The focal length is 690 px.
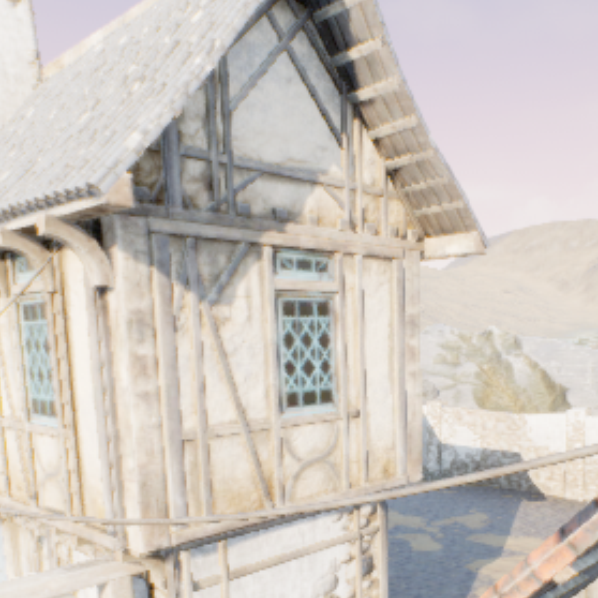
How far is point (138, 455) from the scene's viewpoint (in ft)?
20.7

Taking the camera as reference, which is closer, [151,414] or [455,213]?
[151,414]

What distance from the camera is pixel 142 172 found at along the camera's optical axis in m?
6.75

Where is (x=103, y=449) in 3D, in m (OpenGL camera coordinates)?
(-1.75, -1.41, -6.44)

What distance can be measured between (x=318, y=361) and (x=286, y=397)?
61cm

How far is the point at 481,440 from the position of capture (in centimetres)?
2585

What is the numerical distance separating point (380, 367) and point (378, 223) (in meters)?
1.75

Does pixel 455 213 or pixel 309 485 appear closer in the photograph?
pixel 309 485

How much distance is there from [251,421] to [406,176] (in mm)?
3678

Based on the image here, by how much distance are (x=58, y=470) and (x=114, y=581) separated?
1300 millimetres

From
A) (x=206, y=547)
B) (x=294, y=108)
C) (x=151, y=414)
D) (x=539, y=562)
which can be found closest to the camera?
(x=539, y=562)

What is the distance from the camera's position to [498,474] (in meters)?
2.42

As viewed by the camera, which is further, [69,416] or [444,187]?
[444,187]

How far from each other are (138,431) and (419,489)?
4212 mm

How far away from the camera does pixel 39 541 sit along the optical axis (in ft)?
30.8

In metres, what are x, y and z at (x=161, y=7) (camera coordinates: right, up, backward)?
(-1.45, 3.15, -8.94)

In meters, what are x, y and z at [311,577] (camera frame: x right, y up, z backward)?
(0.14, -3.30, -7.73)

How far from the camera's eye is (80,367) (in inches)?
269

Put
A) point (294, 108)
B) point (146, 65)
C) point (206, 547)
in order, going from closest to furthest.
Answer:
1. point (206, 547)
2. point (146, 65)
3. point (294, 108)

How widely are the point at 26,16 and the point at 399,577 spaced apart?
1311 cm

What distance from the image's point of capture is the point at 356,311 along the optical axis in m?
8.19

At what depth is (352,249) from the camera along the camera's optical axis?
26.8 ft

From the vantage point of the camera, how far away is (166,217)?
22.3ft
